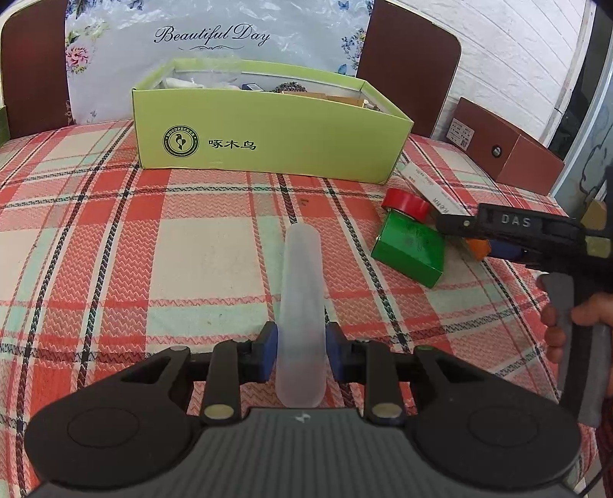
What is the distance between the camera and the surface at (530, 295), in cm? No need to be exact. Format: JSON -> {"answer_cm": 25}
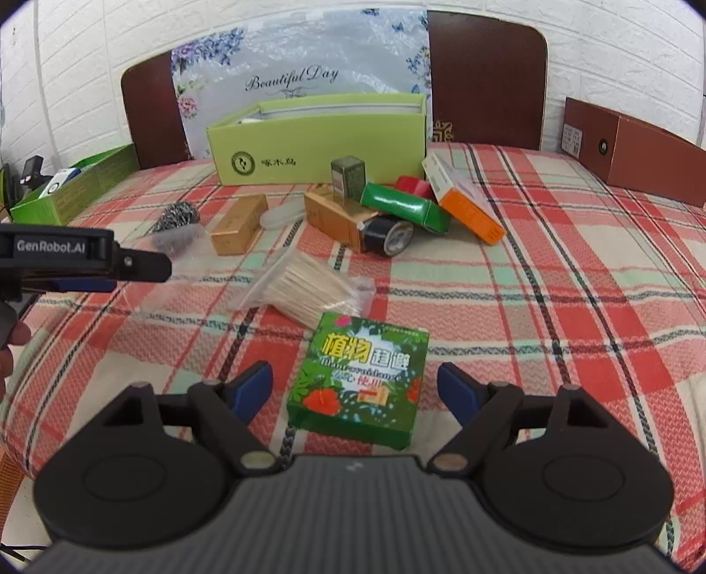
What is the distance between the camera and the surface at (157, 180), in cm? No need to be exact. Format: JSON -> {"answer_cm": 50}
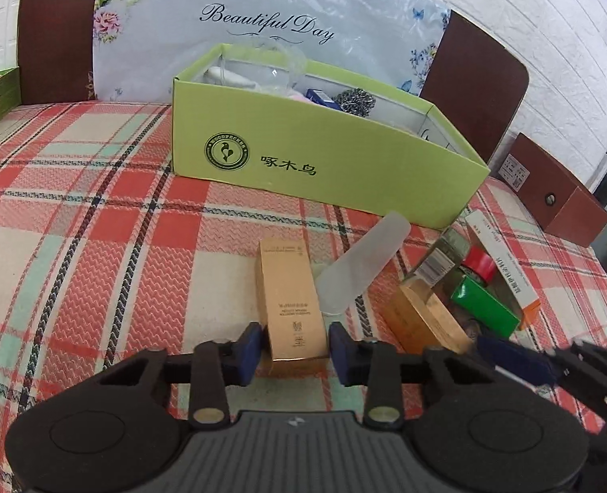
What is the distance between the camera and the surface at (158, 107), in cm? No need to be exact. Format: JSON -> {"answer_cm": 32}
